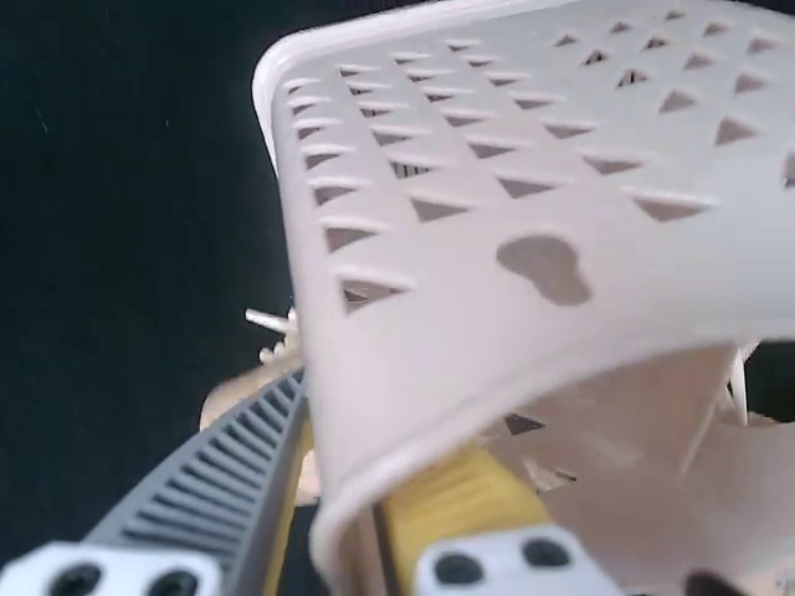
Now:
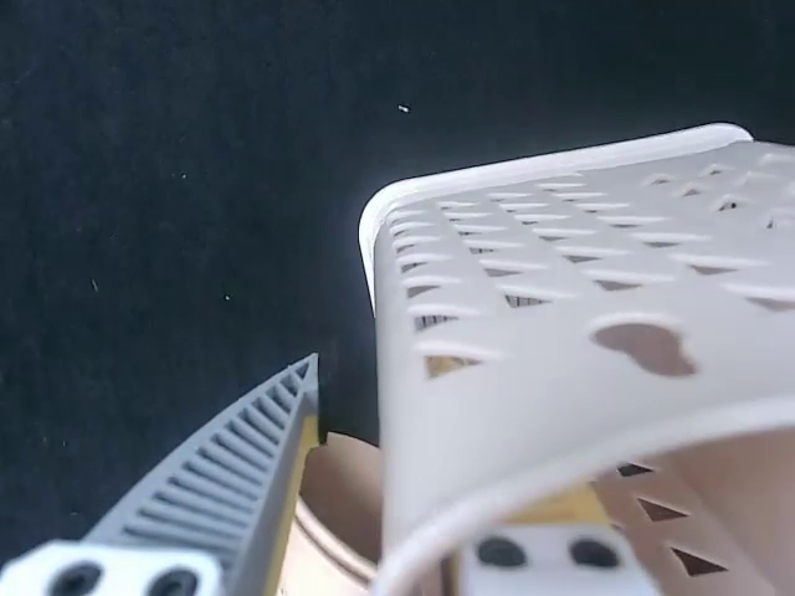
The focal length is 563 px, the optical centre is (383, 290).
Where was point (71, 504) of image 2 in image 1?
[92, 337]
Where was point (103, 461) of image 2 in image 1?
[112, 297]
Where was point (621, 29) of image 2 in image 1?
out of view
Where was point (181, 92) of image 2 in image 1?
out of view
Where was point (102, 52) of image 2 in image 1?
out of view
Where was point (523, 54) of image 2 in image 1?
out of view
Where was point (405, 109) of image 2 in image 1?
out of view
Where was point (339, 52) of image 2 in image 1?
out of view
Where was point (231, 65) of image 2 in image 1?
out of view
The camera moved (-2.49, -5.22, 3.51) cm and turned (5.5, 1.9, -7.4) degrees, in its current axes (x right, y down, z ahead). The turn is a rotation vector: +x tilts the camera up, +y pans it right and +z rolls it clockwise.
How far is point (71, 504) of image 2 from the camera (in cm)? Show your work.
Match in image 1: (92, 337)
Lens distortion: small
With the camera's turn undone = (92, 337) rotated by (-5.5, -1.9, 7.4) degrees = (58, 353)
Disparity in y = 353 - 504 = -151 px
Pixels from centre = 353 - 290 = 63 px
Depth = (focal length * move down - pixels from centre * move ahead) / disparity = (563 * (-5.22) - 63 * 3.51) / (-151) = (-2938.86 - 221.13) / (-151) = -3159.99 / (-151) = 20.9 cm
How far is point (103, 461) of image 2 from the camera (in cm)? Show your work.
Match in image 1: (112, 297)
Lens distortion: small
With the camera's turn undone = (112, 297) rotated by (-5.5, -1.9, 7.4) degrees = (86, 315)
Disparity in y = 315 - 461 = -146 px
Pixels from centre = 315 - 290 = 25 px
Depth = (focal length * move down - pixels from centre * move ahead) / disparity = (563 * (-5.22) - 25 * 3.51) / (-146) = (-2938.86 - 87.75) / (-146) = -3026.61 / (-146) = 20.7 cm
